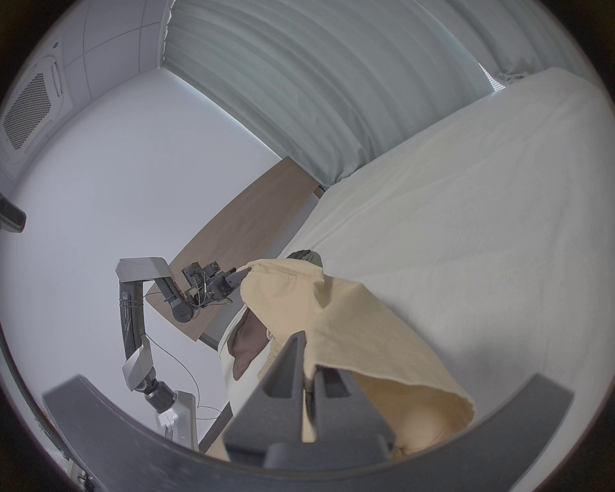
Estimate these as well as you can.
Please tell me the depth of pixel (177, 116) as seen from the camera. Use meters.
0.984 meters
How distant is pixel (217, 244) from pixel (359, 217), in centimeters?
83.2 centimeters
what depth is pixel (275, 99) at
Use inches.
38.6 inches
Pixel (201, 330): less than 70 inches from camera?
Yes
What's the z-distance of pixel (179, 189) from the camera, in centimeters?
95.0 centimeters
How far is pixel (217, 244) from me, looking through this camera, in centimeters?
94.3 centimeters
